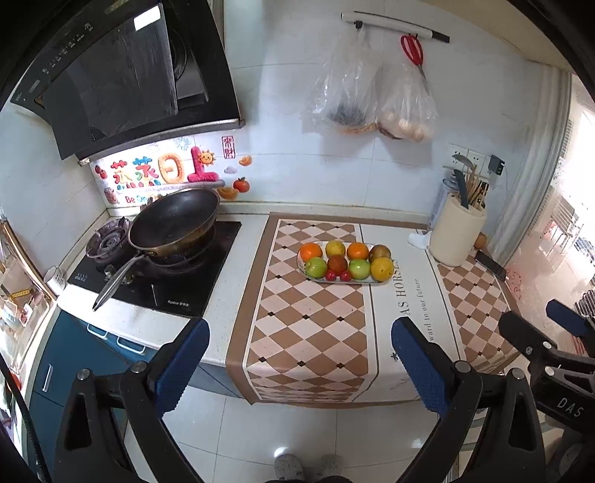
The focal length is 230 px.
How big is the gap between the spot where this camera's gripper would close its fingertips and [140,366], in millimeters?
91

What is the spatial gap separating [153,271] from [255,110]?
0.601m

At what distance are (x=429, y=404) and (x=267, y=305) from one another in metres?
0.515

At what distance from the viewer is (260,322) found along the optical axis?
521 mm

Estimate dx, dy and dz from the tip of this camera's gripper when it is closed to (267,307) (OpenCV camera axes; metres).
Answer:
(-0.078, 0.102, 0.422)

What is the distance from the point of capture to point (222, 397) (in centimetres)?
101.4

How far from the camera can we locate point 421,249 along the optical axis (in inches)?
27.74

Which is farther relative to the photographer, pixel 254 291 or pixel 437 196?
pixel 437 196

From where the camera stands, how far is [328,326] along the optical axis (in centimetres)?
51.4

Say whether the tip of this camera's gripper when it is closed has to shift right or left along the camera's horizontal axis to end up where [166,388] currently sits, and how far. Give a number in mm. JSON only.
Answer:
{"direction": "left", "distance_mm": 51}

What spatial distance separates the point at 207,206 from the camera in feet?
2.199

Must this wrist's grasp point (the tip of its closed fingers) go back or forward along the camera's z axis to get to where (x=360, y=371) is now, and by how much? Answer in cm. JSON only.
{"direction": "forward", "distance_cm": 29.7}

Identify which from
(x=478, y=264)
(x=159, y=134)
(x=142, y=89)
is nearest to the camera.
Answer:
(x=142, y=89)

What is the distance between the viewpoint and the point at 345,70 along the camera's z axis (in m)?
0.410

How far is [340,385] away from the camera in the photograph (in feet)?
1.516

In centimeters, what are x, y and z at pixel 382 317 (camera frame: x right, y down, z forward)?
(20.9, 16.3, 52.7)

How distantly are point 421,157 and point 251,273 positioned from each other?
2.195ft

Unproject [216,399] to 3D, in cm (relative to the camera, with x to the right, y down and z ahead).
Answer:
(-45.6, 81.1, 100.3)

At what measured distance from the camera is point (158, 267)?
0.637m

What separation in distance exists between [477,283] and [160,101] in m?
1.051

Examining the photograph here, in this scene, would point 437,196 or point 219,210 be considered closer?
point 437,196

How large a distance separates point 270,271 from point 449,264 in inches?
22.93

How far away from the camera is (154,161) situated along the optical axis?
71.1 centimetres

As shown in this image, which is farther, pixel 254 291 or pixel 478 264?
pixel 478 264

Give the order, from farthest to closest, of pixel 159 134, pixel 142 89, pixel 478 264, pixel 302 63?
pixel 478 264 > pixel 159 134 > pixel 302 63 > pixel 142 89

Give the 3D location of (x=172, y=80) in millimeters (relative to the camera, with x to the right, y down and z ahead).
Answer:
(-281, -381, 337)

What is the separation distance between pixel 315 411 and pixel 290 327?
0.799 meters
